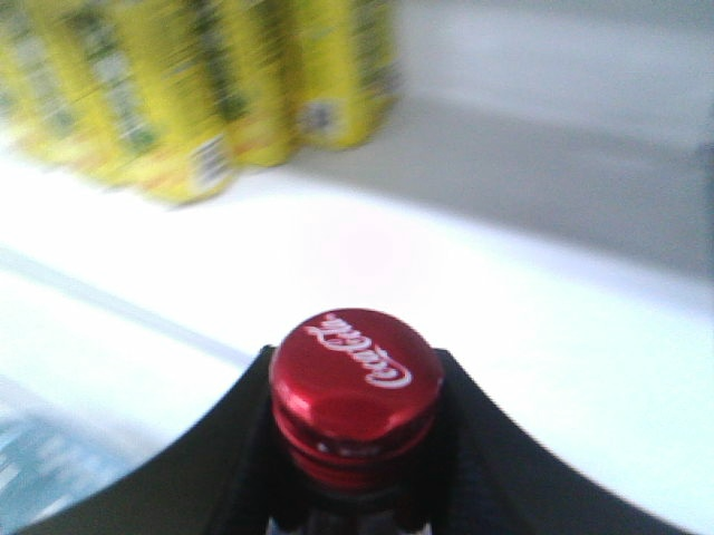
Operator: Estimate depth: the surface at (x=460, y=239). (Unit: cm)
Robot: Approximately 36.5cm.
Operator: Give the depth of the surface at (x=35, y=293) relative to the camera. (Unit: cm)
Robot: Approximately 35.2cm.
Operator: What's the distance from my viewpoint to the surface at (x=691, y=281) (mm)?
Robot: Approximately 331mm.
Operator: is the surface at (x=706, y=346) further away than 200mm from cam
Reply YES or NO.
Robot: YES.
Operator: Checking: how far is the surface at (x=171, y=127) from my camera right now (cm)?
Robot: Approximately 35.4cm.
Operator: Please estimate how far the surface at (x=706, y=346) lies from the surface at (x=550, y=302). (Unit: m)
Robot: Approximately 0.081m.
